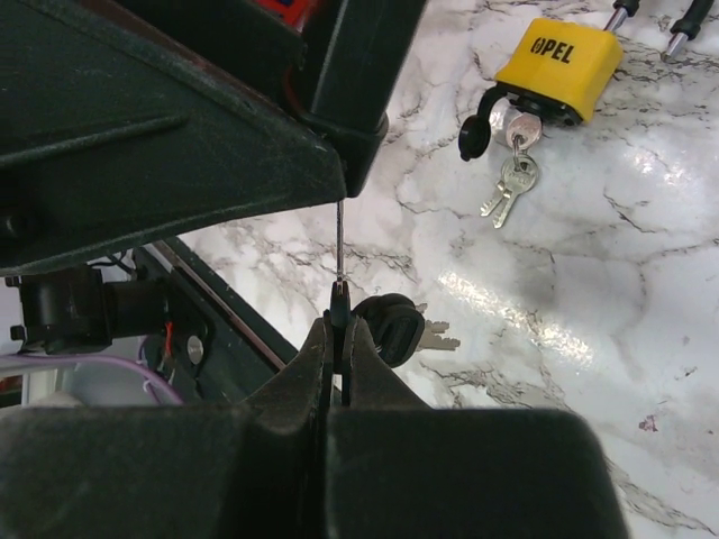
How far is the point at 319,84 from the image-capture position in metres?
0.092

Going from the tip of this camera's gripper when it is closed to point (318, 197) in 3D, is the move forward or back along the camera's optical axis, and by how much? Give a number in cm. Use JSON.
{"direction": "back", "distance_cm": 4.9}

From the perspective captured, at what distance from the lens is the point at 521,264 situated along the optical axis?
0.793 feet

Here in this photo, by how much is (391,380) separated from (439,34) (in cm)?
25.0

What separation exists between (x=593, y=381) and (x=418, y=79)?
20.5 cm

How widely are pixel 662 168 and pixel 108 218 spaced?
8.67 inches

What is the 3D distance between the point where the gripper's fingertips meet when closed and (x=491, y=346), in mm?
134

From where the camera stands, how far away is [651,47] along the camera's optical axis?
0.654ft

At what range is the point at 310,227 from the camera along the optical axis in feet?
1.153

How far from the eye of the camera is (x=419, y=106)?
282mm

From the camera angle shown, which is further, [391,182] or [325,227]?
[325,227]

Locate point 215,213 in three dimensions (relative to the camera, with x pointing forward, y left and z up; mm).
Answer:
(100, 34, 13)

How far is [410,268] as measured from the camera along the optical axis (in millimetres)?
290

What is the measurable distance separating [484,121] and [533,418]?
0.752ft

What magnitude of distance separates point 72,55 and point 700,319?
237 mm

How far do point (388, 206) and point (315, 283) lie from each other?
0.092m

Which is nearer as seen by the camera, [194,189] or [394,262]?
[194,189]

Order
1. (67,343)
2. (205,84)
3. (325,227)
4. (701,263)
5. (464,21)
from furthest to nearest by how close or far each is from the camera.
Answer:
1. (67,343)
2. (325,227)
3. (464,21)
4. (701,263)
5. (205,84)

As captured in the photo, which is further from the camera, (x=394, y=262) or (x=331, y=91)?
(x=394, y=262)

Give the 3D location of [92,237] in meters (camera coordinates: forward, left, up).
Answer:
(0.098, 0.061, 0.008)

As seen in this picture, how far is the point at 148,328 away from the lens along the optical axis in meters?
0.483

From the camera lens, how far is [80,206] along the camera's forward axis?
0.321 ft

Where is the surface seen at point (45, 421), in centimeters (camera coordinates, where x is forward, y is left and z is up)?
(3.4, 2.4, -1.2)

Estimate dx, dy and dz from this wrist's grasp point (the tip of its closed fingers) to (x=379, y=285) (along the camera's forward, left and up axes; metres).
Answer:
(0.158, -0.018, 0.010)

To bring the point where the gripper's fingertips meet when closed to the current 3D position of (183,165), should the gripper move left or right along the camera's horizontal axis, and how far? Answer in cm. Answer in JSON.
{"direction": "left", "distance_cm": 3.2}

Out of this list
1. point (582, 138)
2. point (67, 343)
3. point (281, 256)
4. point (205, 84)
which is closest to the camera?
point (205, 84)

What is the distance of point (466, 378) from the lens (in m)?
0.265
